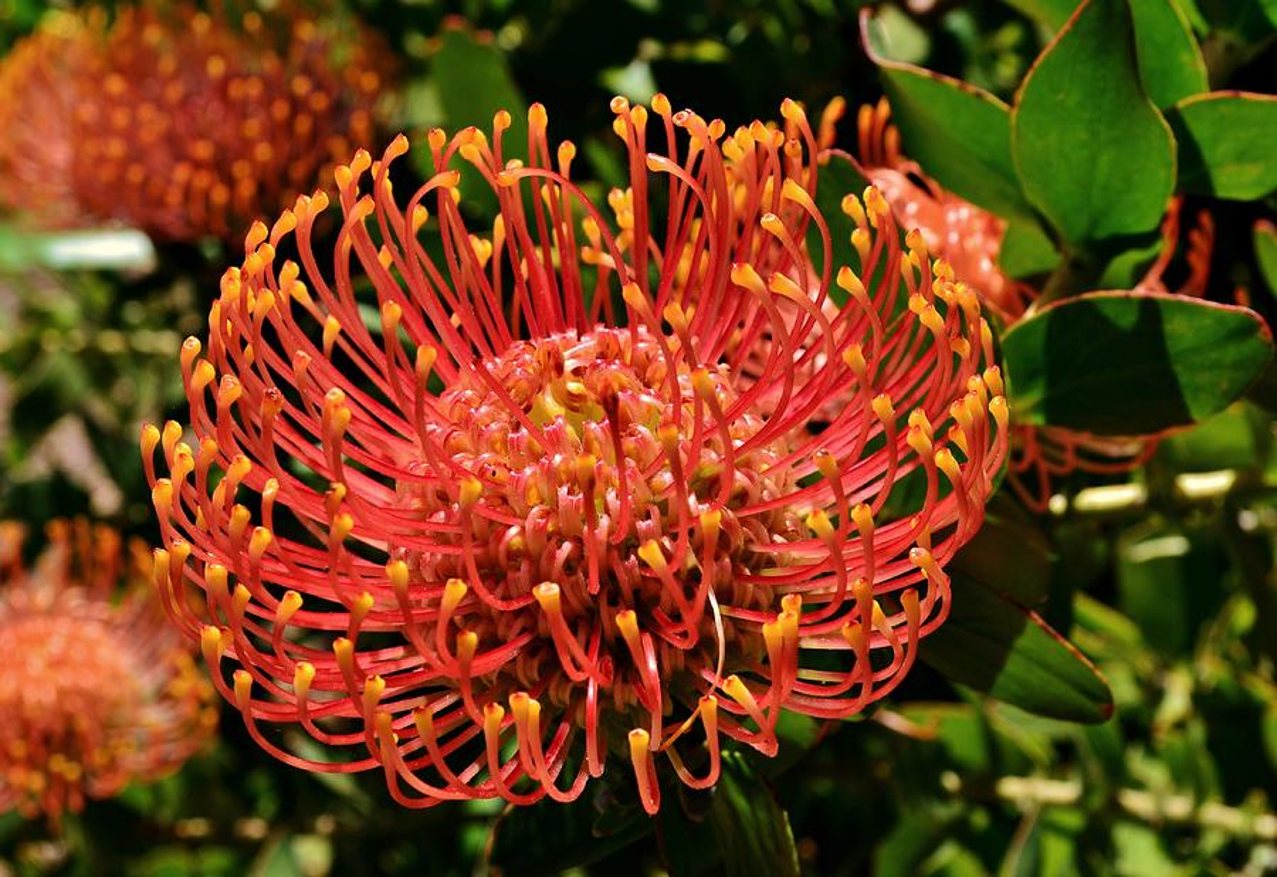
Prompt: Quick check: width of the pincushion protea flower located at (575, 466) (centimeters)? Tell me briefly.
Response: 10.1 cm, roughly.

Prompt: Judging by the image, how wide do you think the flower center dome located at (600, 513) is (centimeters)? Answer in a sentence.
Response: I'd estimate 4.7 cm.

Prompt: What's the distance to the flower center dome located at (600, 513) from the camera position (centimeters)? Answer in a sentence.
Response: Its depth is about 25.2 cm.

